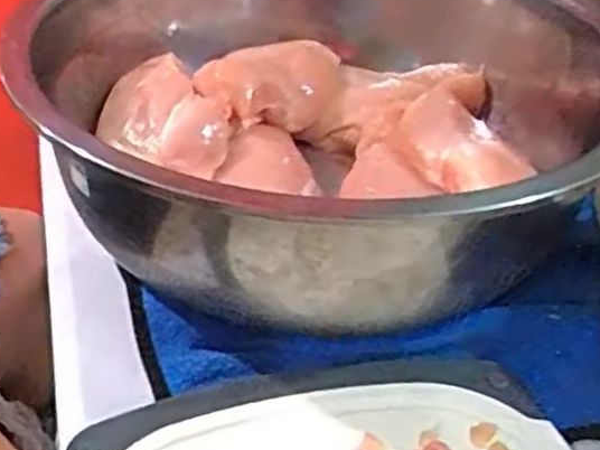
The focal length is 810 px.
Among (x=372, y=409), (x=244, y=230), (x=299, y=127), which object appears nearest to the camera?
(x=244, y=230)

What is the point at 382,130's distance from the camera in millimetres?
581

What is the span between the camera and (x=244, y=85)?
1.781 feet

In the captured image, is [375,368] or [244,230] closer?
[244,230]

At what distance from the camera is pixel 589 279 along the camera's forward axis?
42.8 centimetres

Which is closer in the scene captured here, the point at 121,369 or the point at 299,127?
the point at 121,369

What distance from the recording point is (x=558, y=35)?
23.76 inches

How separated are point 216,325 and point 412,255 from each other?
0.12 meters

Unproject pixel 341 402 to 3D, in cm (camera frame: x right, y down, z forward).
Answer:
(2.0, 8.6, 40.3)

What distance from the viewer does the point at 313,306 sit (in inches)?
15.22

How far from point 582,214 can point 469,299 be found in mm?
72

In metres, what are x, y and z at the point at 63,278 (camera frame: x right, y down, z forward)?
(-0.142, 0.032, 0.481)

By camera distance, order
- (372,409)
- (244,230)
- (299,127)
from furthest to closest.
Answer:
(299,127) → (372,409) → (244,230)

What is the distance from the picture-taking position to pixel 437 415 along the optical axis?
0.40m

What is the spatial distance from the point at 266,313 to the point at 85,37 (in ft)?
0.91

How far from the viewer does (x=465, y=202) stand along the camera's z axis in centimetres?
33.6

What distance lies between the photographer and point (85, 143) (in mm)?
348

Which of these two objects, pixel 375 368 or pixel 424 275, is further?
pixel 375 368

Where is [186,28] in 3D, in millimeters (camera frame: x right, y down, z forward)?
(-87, -151, 611)

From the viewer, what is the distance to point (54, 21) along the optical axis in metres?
0.57

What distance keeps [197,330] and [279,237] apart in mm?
104

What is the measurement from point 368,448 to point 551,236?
14.6 cm

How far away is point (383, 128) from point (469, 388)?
225mm
